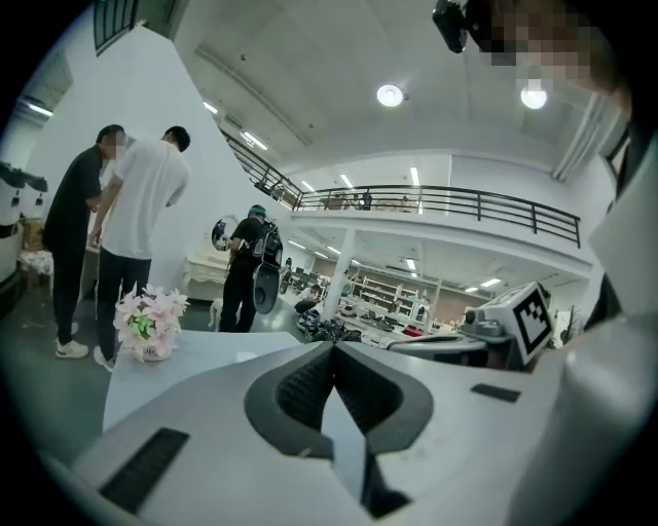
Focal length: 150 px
- Nearer to camera: pixel 465,190, or pixel 193,213? Tell me briefly.
- Of pixel 465,190 and pixel 193,213, the one in front from the camera's view is pixel 193,213.
- Report the depth difference of pixel 441,187 with respect to pixel 203,216. Tell me briefly.
- Relative to the camera, pixel 441,187 is deeper than pixel 203,216 by 0.95 meters.
- How far back from the lens is pixel 410,222? Tell me briefly.
- Pixel 410,222 lies at roughly 2.97 meters from the camera.
- Need depth of pixel 279,327 from the camera. Tell me briefly.
- The depth of pixel 279,327 is 2.62 meters.
- What's the depth to pixel 332,184? Tell me briefly.
- Pixel 332,184 has a depth from the camera of 7.42 meters.
